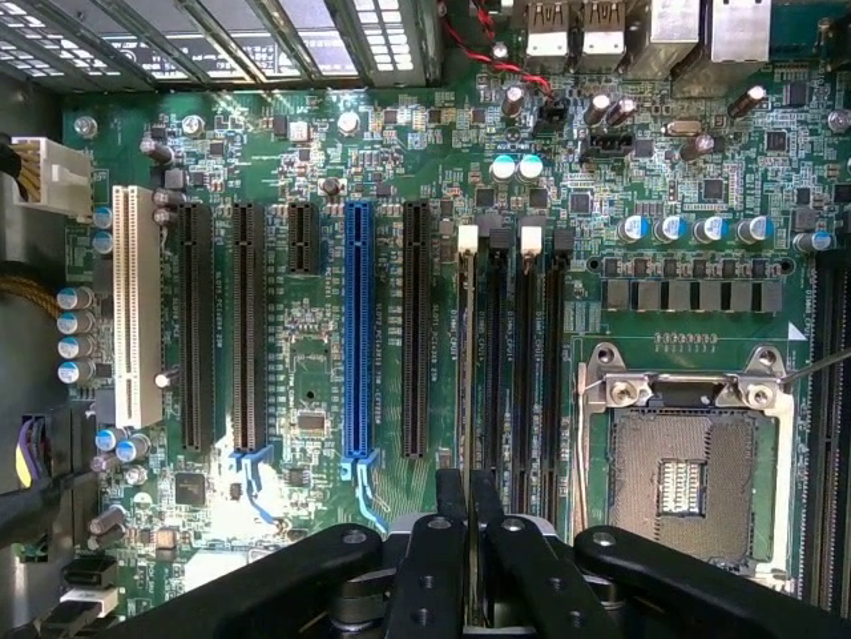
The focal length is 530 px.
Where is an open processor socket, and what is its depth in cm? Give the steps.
Pixel: (678, 474)
Opposite edges: (578, 464), (793, 467)
Span in pixels = √((793 − 578)² + (467 − 464)²) = 215 px
Actual span ≈ 7.6 cm
Depth = focal length × actual span / span in pixels = 530 × 7.6 / 215 = 18.7 cm
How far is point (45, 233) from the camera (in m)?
0.20
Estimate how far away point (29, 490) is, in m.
0.15
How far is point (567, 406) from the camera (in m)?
0.19
